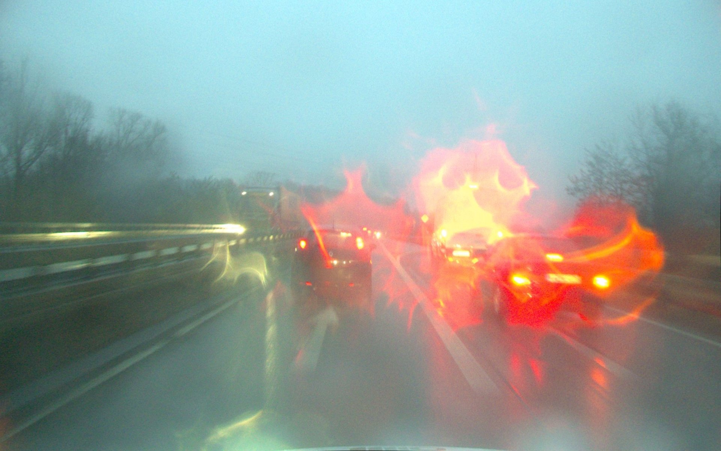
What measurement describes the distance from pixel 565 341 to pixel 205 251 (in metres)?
8.68

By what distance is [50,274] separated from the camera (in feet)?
23.4

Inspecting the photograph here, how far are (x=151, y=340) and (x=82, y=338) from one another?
3.39ft

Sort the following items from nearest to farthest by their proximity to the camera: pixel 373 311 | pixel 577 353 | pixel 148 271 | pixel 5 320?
1. pixel 5 320
2. pixel 577 353
3. pixel 148 271
4. pixel 373 311

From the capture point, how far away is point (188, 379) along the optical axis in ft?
19.3

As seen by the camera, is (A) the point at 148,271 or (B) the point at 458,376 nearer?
(B) the point at 458,376

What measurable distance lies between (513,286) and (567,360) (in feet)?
4.09

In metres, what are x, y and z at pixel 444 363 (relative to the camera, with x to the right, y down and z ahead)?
(0.91, 1.57, 7.05)

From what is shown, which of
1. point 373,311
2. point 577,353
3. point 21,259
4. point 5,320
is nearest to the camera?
point 5,320

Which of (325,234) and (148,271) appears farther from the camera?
(325,234)

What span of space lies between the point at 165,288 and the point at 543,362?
702 cm

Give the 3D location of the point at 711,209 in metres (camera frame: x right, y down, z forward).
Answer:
(10.47, -0.36, 18.39)

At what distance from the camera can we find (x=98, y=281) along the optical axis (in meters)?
8.24

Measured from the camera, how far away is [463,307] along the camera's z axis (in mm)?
18862

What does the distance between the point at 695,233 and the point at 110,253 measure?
17.4 m

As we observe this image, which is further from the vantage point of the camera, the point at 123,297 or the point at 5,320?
the point at 123,297

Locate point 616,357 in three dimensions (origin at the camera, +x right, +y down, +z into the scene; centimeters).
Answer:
(354, 183, 859)

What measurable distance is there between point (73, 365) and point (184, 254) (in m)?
6.55

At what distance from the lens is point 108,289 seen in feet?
26.2

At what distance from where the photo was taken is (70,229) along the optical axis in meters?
27.7

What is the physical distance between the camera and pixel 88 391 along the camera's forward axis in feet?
17.8

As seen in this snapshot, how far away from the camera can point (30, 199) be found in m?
31.7

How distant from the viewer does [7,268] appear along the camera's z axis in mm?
6069
